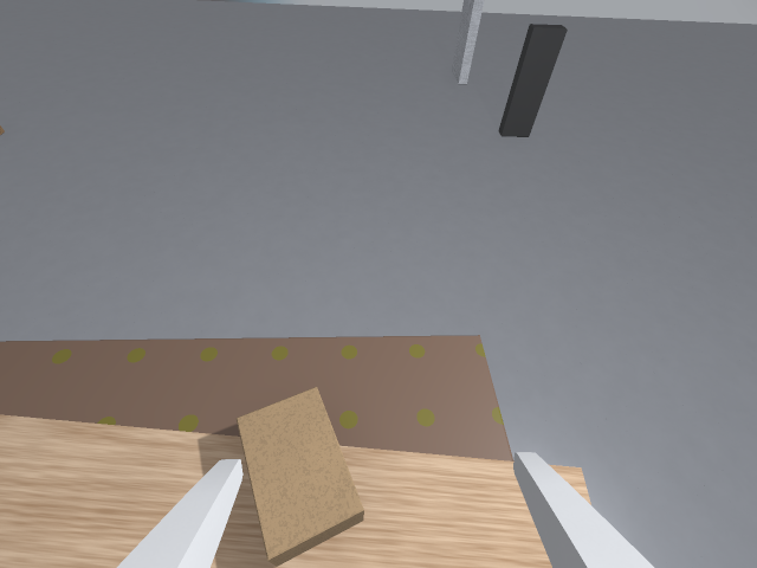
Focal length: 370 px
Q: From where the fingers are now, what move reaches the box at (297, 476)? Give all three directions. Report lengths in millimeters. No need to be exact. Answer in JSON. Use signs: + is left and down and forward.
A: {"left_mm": 48, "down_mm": 88, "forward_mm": 88}
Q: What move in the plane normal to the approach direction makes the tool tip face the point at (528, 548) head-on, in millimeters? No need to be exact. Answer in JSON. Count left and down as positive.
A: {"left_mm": -96, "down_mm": 138}
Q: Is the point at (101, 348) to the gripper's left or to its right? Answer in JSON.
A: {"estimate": "left"}
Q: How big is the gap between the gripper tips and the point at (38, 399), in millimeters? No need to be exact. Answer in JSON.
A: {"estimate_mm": 312}
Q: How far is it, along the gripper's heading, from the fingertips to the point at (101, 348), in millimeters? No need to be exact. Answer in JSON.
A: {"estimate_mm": 195}
